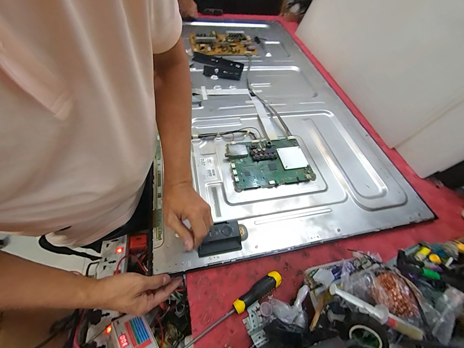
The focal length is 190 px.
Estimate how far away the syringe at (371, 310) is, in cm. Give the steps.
Endpoints: (330, 284), (422, 338)
Actual size ≈ 16.2 cm
Size in pixels = sqrt((422 - 330)^2 + (338 - 284)^2) = 107 px
Distance from the camera = focal length * actual size / size in pixels = 190 * 16.2 / 107 = 28.8 cm
